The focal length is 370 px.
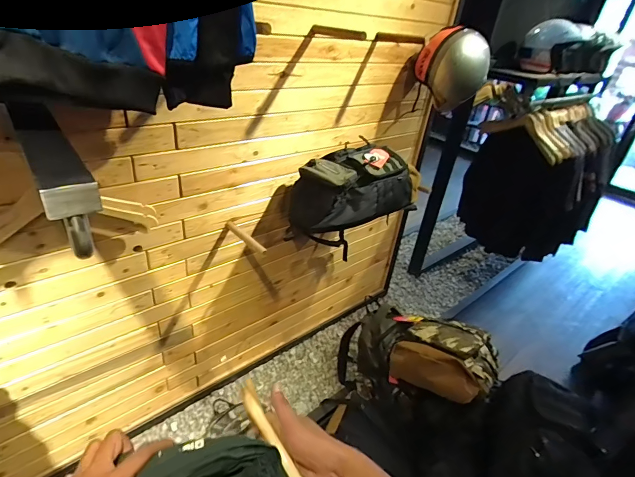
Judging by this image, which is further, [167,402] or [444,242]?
[444,242]

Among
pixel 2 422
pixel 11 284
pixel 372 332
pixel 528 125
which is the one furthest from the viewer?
pixel 528 125

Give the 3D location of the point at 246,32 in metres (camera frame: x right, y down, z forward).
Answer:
(-0.124, -0.359, 0.645)

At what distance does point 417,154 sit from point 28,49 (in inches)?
62.92

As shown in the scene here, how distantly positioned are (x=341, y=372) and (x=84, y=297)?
1144mm

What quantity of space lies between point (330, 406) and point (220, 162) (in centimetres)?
107.7

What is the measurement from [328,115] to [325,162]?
0.632ft

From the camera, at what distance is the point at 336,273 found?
1.803m

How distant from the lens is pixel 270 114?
1158 mm

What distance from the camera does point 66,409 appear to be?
114.9 cm

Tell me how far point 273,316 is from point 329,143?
798mm

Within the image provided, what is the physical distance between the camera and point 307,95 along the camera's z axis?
4.002 feet

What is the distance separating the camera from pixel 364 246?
6.051 ft

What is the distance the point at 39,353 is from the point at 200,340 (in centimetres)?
50.1

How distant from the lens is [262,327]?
162.7 cm

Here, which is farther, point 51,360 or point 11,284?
point 51,360

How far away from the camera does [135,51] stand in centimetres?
56.2

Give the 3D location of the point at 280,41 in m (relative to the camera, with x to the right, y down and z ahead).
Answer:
(-0.106, -0.563, 1.059)

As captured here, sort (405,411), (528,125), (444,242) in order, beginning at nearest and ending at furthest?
(405,411) → (528,125) → (444,242)

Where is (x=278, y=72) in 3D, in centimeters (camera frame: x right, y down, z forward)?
(-11.7, -49.6, 110.9)

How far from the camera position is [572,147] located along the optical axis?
6.483ft

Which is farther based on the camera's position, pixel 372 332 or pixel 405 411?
pixel 372 332

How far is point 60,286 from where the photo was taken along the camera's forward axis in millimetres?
970
